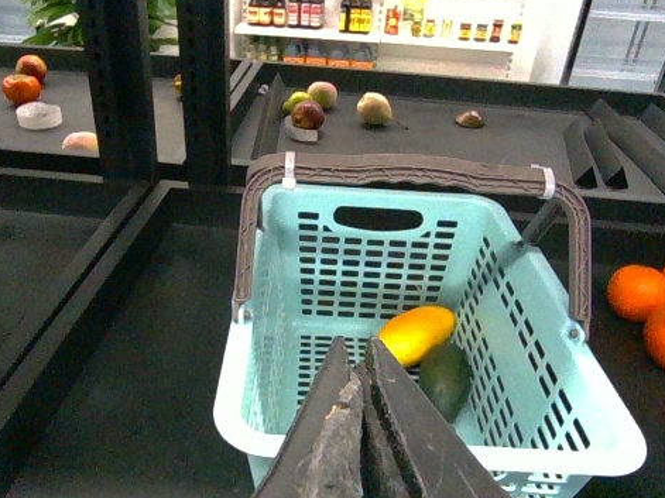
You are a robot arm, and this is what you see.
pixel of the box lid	not in frame
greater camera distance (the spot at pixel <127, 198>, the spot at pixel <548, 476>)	spot at pixel <127, 198>
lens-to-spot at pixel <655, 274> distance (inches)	31.9
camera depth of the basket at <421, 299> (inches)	28.4
